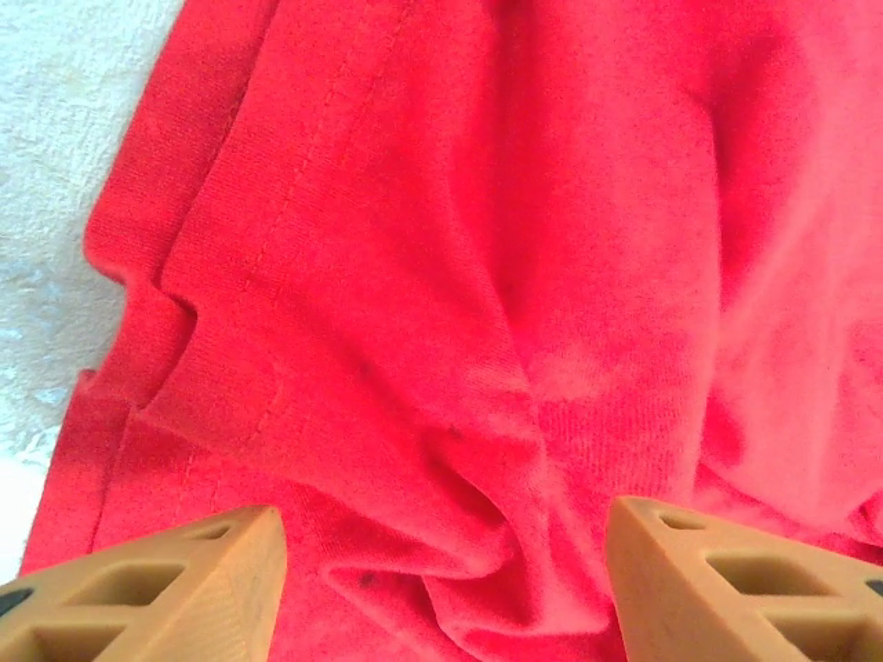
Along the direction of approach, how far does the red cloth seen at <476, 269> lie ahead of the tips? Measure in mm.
33 mm
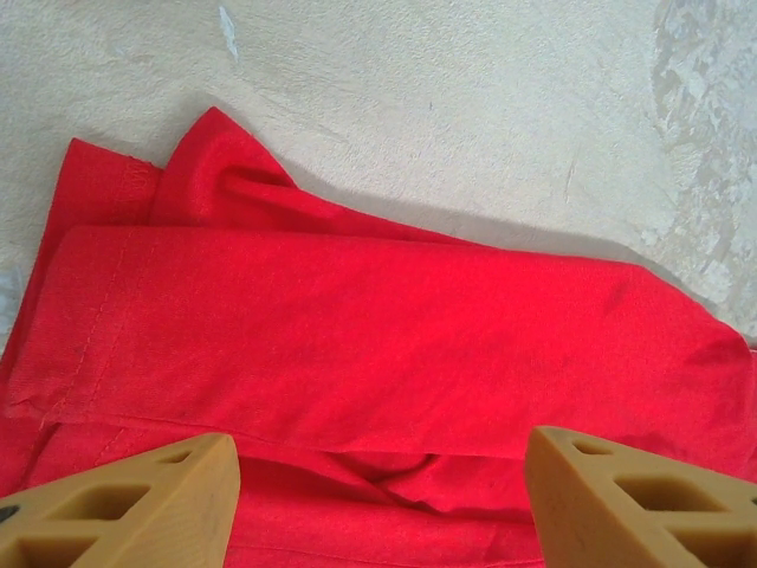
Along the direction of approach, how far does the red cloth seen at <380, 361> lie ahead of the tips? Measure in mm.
72 mm
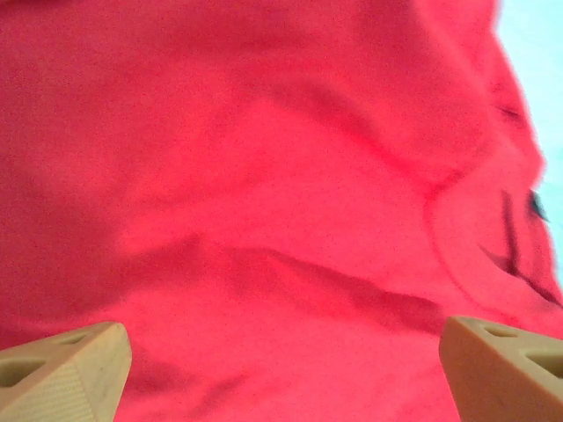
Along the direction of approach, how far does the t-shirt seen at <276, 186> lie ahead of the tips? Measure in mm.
56 mm
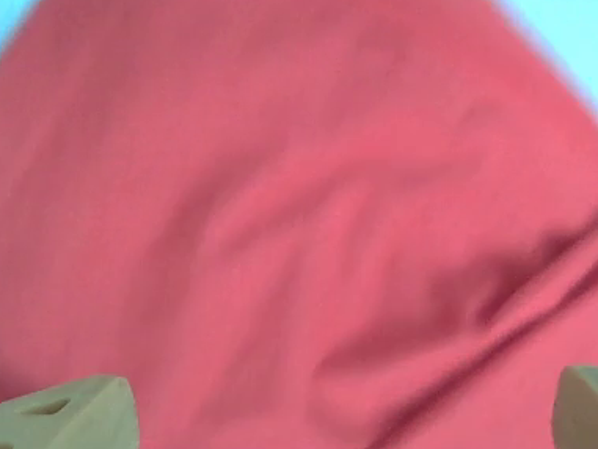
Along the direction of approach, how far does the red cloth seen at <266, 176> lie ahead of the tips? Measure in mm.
110 mm
